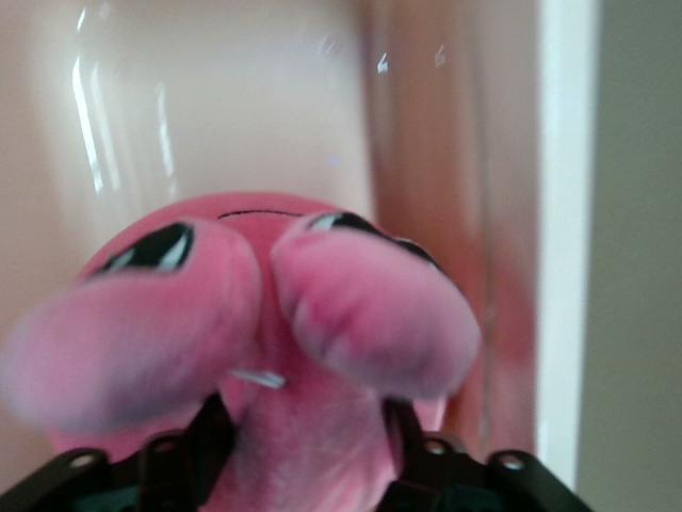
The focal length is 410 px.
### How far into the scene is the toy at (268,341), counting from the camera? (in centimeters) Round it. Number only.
14

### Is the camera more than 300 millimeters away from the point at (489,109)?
No

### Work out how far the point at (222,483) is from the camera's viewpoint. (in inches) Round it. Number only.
6

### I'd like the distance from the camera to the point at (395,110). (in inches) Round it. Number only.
9

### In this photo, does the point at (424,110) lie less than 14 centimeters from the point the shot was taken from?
No

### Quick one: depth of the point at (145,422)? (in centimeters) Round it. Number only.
12

